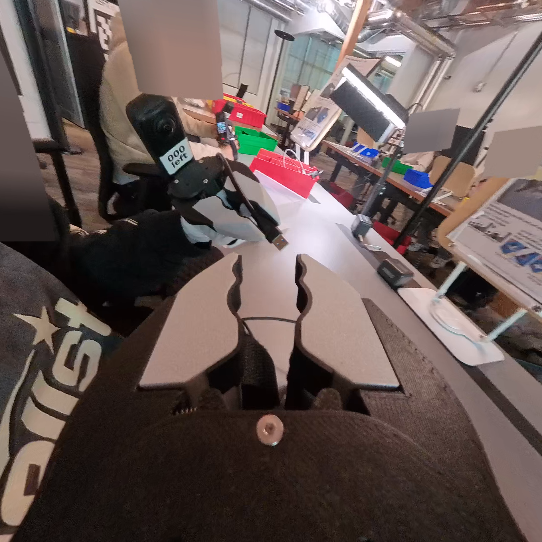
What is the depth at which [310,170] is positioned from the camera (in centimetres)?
112.3

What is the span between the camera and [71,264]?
33.7 cm

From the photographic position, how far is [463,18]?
3715 mm

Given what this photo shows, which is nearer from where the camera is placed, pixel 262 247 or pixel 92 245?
pixel 92 245

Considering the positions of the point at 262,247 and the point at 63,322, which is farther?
the point at 262,247

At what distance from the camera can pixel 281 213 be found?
758 millimetres

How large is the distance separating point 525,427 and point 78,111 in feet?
3.63

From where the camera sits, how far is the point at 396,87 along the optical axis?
477.2 cm

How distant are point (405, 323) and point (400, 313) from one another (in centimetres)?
3.0

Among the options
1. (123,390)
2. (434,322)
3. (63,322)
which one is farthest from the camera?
(434,322)

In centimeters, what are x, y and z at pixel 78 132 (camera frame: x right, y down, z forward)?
(-235.7, -169.9, 280.4)

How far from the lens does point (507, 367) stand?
51.2 centimetres

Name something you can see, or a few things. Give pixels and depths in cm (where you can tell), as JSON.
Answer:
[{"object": "thin cable", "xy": [267, 318]}, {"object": "grey counter", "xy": [316, 223], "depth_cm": 82.8}]

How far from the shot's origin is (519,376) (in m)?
0.50

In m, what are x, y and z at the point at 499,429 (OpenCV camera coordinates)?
(0.379, 0.263, 0.383)

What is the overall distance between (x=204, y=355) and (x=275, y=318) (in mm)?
362

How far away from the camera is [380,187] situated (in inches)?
37.55

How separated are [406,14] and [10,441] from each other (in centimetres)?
593.4
